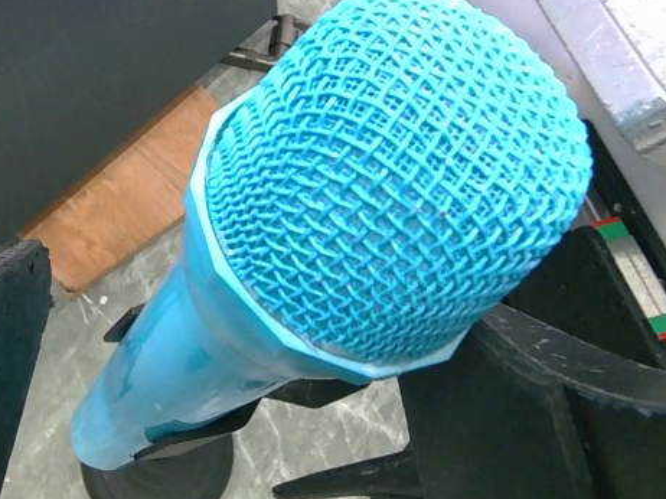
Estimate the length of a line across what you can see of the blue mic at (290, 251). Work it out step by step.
Real size ≈ 4.2 cm
Opposite edges: (197, 150), (403, 374)
Size in the image = √((403 - 197)² + (374 - 150)²) = 304 px
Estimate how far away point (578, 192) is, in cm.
7.2
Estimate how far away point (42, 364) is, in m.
0.467
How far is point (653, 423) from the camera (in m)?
0.054
